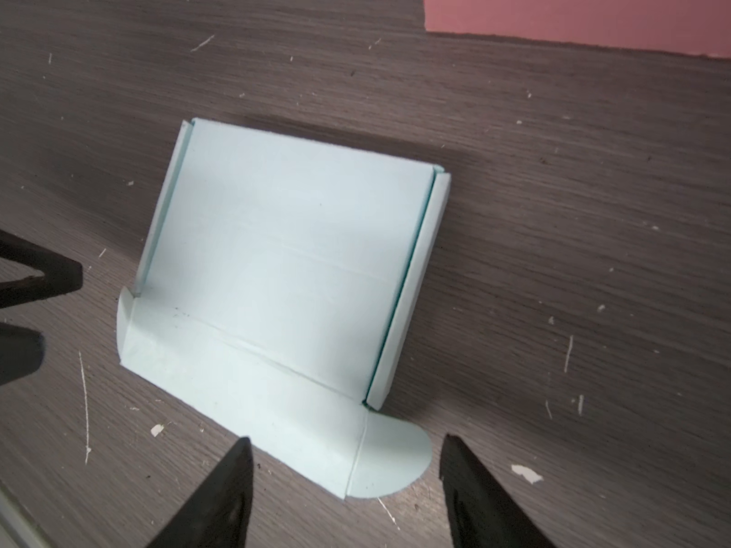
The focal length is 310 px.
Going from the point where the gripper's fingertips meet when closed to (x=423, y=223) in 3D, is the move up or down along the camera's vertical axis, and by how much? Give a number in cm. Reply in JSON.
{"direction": "up", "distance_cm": 7.2}

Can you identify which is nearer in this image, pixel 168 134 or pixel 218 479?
pixel 218 479

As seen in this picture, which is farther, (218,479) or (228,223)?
(228,223)

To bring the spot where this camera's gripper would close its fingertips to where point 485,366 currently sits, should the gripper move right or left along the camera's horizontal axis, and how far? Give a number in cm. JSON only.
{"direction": "right", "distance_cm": 6.4}

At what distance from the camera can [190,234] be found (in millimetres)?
164

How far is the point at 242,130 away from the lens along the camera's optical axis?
164 mm

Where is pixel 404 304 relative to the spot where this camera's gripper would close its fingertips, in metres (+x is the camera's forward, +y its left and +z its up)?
(0.036, -0.019, 0.039)

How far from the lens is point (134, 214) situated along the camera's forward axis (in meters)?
0.243

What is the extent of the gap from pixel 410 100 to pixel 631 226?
0.131 metres

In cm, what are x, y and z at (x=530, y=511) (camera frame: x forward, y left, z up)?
(14.7, -7.7, -10.4)

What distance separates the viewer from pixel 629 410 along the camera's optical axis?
142 millimetres

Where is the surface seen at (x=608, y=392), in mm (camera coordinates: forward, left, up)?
(144, -110, -51)

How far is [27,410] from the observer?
0.252m

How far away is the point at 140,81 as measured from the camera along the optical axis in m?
0.260

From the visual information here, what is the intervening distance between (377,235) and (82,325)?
0.270 metres

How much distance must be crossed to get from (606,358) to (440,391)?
3.02 inches

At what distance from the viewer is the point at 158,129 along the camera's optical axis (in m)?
0.247

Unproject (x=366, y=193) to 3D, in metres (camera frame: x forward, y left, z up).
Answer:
(0.141, 0.000, 0.034)

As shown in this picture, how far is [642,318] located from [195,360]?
21.4 cm

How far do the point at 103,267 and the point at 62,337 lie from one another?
69mm

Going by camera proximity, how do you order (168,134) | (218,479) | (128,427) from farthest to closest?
(168,134)
(128,427)
(218,479)

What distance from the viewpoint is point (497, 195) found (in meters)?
0.168

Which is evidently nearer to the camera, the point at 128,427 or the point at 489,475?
the point at 489,475

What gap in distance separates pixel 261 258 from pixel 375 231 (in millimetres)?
59

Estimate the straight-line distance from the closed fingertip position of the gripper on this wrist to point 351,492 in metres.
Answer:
0.048

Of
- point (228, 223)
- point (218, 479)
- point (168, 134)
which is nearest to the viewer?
point (218, 479)

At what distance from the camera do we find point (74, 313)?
24.9cm
